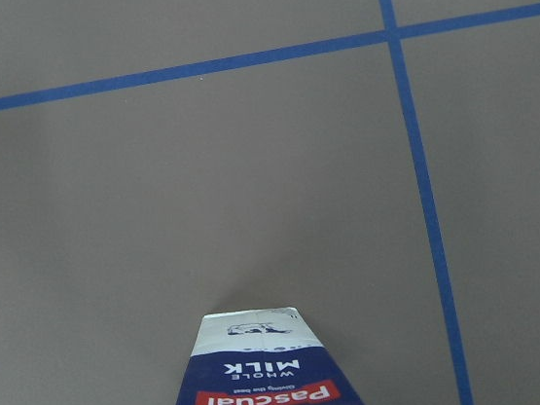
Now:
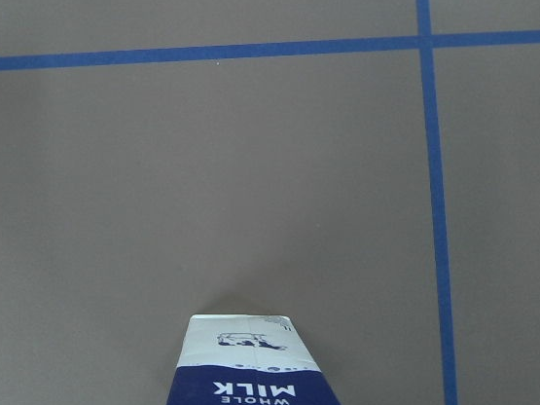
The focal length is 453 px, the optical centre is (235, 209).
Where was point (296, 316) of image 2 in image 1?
[302, 307]
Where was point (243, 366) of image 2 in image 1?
[251, 349]
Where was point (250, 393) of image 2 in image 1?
[258, 370]
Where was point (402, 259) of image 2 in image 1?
[396, 240]
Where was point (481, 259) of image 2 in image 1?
[472, 232]
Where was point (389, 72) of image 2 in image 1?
[362, 67]
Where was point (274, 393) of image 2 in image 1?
[280, 368]
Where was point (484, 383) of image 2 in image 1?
[491, 350]
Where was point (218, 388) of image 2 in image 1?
[228, 369]
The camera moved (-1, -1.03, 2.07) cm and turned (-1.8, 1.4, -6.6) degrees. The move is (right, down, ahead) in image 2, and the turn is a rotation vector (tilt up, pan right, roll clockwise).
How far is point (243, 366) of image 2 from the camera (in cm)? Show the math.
Same point in image 1: (251, 349)
Lens distortion: small
With the camera's turn undone = (251, 349) rotated by (1.8, -1.4, 6.6) degrees = (225, 334)
Parallax in y = 334 - 366 = -32 px
Pixels from centre = 334 - 209 = 125 px
Depth = (focal length * move down - pixels from centre * move ahead) / parallax = (453 * (-1.03) - 125 * 2.07) / (-32) = (-466.59 - 258.75) / (-32) = -725.34 / (-32) = 22.7 cm
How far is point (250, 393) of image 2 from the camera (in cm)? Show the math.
Same point in image 1: (258, 370)
Lens distortion: small
With the camera's turn undone = (258, 370) rotated by (1.8, -1.4, 6.6) degrees = (229, 355)
Parallax in y = 355 - 393 = -38 px
Pixels from centre = 355 - 209 = 146 px
Depth = (focal length * move down - pixels from centre * move ahead) / parallax = (453 * (-1.03) - 146 * 2.07) / (-38) = (-466.59 - 302.22) / (-38) = -768.81 / (-38) = 20.2 cm
